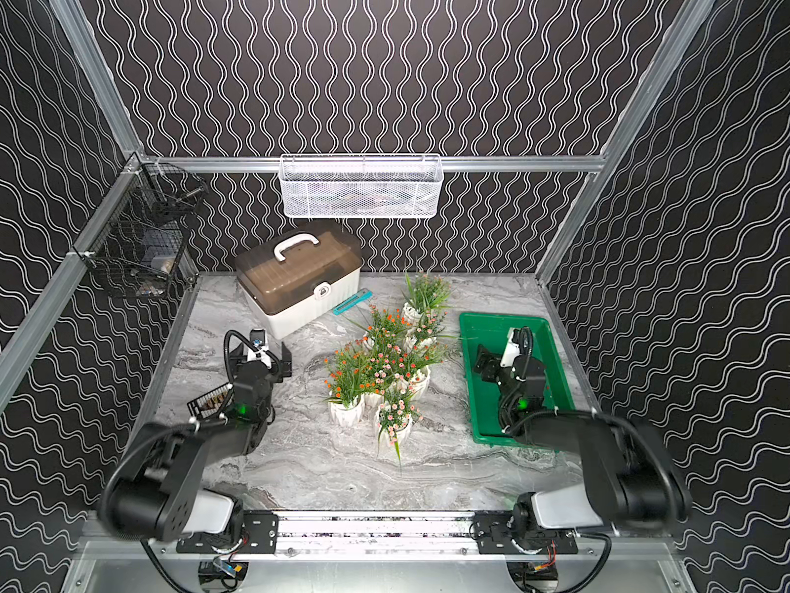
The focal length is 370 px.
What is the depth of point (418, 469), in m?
0.85
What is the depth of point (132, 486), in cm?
44.6
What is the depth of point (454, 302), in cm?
115.4
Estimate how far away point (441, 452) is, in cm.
86.7
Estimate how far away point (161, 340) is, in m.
1.09
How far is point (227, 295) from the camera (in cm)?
117.6
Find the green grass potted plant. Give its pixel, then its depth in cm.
(427, 291), 102.0 cm
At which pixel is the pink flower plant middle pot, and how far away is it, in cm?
(430, 324), 92.4 cm
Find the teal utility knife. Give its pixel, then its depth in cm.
(363, 295), 115.4 cm
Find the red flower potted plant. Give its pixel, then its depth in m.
(387, 325), 0.915 m
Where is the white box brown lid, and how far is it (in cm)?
(286, 280), 92.2 cm
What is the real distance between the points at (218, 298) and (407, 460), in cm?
73.6
